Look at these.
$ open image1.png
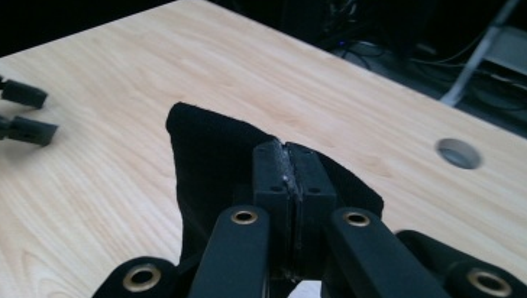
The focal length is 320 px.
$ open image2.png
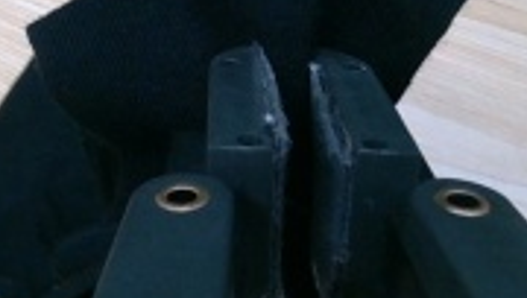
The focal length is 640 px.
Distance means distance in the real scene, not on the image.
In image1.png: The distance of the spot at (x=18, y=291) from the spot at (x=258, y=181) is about 24.5 centimeters.
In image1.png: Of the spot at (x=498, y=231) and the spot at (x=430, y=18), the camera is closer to the spot at (x=498, y=231).
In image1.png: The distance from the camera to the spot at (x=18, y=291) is 22.2 centimeters.
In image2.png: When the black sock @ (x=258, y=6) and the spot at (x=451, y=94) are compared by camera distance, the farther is the spot at (x=451, y=94).
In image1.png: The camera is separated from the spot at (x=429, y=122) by 40.1 centimeters.
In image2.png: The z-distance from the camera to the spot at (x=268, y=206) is 8.1 centimeters.
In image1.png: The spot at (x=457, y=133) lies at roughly 38.7 centimeters from the camera.
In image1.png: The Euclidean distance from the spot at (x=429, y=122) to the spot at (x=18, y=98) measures 48.6 centimeters.
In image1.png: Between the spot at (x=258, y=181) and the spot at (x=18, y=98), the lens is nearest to the spot at (x=258, y=181).
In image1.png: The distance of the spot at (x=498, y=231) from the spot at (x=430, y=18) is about 123.9 centimeters.
